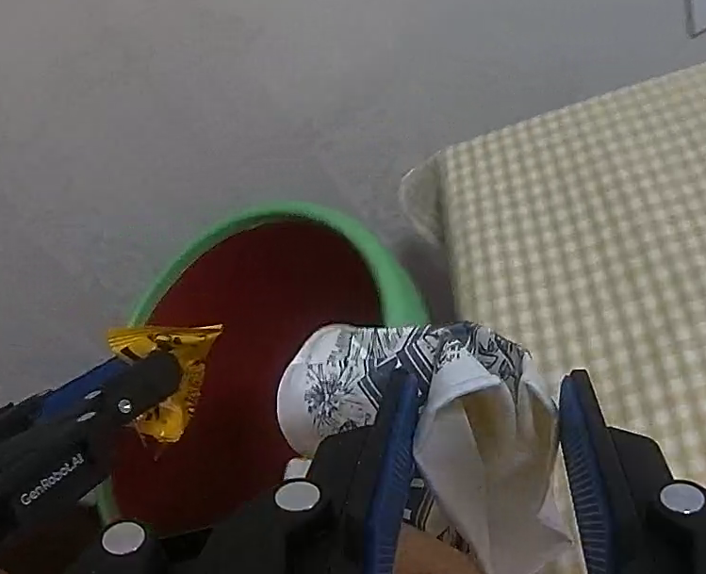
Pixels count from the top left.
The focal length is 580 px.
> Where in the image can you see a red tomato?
No red tomato in view.
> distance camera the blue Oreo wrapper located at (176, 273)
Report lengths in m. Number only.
No blue Oreo wrapper in view.
> Distance of the bin located at (259, 221) from the lens? Report lengths in m. Number only.
0.39
